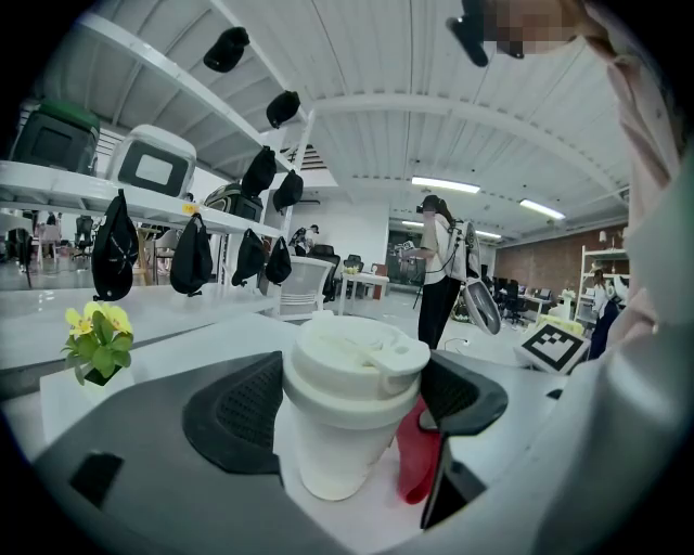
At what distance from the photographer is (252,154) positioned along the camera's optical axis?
70.7 cm

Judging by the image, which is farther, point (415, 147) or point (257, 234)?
point (415, 147)

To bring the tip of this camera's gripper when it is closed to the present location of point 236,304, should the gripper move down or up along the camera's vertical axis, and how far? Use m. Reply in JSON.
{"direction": "down", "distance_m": 0.100}

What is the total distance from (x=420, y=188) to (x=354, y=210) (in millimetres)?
2126

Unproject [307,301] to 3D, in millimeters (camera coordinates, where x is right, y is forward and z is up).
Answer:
(-345, 1278, -222)

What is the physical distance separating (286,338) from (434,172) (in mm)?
3652

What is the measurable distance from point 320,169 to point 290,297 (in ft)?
12.53

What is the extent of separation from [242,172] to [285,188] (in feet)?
1.63

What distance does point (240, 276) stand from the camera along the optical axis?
2.063 feet

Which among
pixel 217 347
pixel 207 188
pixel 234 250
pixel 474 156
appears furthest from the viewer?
pixel 207 188

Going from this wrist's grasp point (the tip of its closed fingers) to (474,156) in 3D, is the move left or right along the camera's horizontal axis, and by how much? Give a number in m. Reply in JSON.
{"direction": "right", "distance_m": 1.991}

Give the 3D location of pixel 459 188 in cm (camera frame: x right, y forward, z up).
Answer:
(187.6, 233.4, 149.3)

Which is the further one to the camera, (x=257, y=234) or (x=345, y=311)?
(x=345, y=311)

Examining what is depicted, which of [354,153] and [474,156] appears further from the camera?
[354,153]

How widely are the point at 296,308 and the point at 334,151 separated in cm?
276.7

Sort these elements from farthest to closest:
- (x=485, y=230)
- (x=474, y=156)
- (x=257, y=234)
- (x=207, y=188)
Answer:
(x=485, y=230)
(x=207, y=188)
(x=474, y=156)
(x=257, y=234)

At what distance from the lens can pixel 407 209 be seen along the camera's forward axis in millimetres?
4918

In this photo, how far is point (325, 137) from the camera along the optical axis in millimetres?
2118

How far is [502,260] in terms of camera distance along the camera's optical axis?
14.273 ft

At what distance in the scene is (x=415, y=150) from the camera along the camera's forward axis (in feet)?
7.27

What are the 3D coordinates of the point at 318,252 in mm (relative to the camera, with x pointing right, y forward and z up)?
(-486, 2426, 337)

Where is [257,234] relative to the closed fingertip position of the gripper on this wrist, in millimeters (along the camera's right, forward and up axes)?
(-476, 639, 253)

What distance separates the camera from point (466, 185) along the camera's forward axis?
2214 mm

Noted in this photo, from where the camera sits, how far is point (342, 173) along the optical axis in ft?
10.40

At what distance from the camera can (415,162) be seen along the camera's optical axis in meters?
2.53

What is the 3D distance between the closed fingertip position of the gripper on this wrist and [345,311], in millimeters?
2951

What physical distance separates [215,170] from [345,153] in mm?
2478
